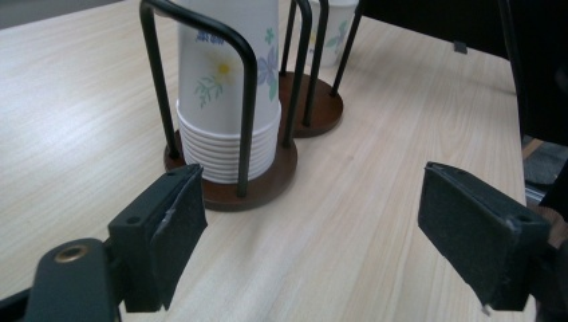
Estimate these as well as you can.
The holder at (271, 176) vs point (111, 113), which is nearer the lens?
the holder at (271, 176)

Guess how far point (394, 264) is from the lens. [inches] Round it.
around 8in

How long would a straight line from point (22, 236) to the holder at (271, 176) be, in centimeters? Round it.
around 16cm

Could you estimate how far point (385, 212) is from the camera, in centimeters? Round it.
around 23cm

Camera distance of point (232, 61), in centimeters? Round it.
around 15cm

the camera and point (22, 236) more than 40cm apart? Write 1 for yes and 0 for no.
0

